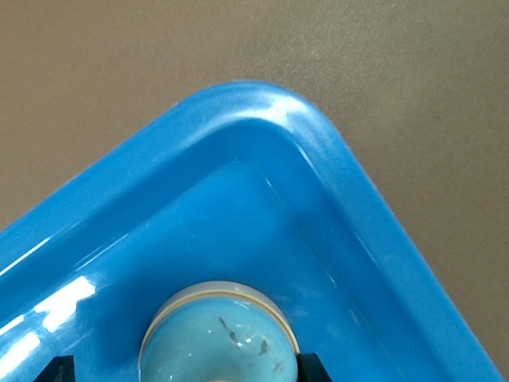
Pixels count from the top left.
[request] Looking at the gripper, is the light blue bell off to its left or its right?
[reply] Right
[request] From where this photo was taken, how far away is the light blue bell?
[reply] About 11.7 centimetres
